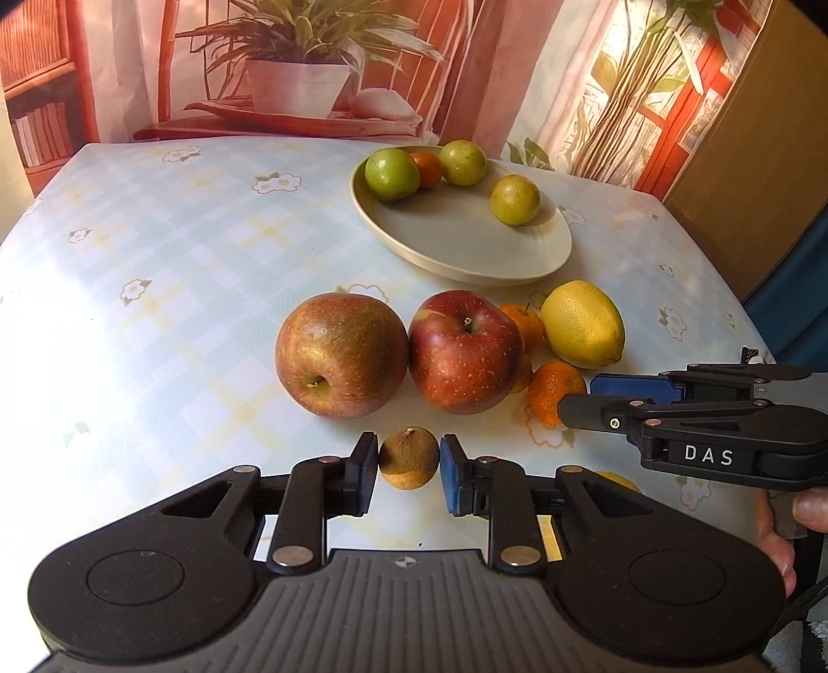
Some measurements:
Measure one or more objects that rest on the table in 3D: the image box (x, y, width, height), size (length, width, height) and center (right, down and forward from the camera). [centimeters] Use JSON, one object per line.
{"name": "red apple", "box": [275, 292, 133, 126], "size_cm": [5.9, 4.6, 5.9], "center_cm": [-3.6, 1.7, 18.6]}
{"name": "red apple", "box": [409, 290, 115, 124], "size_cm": [6.0, 5.2, 5.5], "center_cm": [2.1, 1.7, 20.4]}

